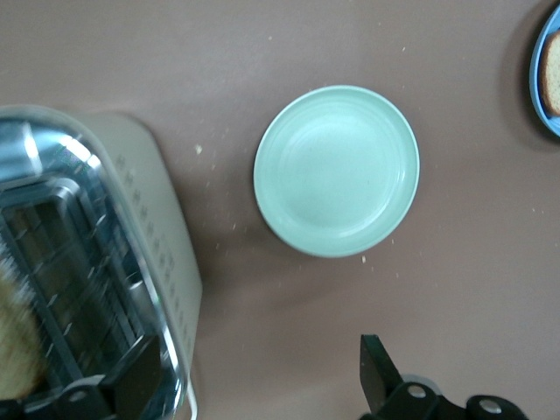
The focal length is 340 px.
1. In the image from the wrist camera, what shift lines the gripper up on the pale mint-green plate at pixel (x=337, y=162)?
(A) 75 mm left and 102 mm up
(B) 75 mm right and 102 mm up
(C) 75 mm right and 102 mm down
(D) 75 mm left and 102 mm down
B
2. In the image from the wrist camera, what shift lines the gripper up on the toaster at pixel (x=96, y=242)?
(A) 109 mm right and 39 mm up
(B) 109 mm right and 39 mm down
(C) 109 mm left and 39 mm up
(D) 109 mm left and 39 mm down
C
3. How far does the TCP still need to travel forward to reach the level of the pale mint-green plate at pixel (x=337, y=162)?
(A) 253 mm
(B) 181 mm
A
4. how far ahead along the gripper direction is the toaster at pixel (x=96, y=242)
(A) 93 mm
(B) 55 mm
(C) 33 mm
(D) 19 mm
B
